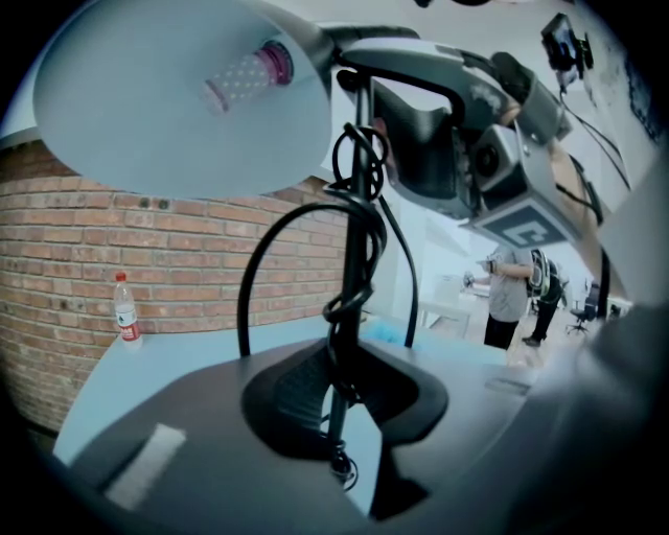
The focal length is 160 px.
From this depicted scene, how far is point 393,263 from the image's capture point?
91.5 centimetres

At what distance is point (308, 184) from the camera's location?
0.679m

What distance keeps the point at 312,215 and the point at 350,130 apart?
635mm

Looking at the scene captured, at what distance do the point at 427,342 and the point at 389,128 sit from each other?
0.728 metres

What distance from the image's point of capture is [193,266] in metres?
0.432

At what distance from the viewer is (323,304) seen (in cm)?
80.5

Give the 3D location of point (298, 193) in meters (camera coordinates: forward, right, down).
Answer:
(0.655, -0.163, -0.313)

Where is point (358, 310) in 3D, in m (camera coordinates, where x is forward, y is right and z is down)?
(0.101, 0.015, 0.031)

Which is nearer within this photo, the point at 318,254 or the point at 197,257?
the point at 197,257

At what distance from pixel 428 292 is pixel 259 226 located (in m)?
1.398

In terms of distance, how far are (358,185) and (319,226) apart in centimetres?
65.9

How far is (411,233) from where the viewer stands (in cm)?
96.6

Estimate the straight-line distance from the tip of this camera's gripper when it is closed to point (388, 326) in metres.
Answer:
0.541

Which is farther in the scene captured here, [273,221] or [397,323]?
[397,323]

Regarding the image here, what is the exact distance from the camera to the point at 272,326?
614mm

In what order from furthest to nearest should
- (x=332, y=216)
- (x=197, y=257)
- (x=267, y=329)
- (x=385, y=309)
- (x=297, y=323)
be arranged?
1. (x=385, y=309)
2. (x=332, y=216)
3. (x=297, y=323)
4. (x=267, y=329)
5. (x=197, y=257)

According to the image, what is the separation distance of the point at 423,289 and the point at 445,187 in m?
1.431

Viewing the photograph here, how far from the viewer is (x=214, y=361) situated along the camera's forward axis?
1.144 ft

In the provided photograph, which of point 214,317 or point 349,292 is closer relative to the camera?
point 349,292

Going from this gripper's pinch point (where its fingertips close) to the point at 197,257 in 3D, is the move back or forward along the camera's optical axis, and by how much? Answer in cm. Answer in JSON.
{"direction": "forward", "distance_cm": 32.6}

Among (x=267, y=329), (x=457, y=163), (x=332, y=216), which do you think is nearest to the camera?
(x=457, y=163)

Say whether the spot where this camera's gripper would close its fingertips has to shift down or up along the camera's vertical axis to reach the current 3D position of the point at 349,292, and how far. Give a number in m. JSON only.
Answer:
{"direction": "up", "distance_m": 0.035}

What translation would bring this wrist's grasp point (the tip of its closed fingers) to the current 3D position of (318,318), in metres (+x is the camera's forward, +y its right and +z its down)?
(0.647, -0.092, 0.217)

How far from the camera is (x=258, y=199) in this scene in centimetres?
55.2

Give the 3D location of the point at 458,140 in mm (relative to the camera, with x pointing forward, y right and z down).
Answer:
(81, 92, -93)

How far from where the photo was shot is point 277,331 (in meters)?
0.585

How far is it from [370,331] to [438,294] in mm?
1043
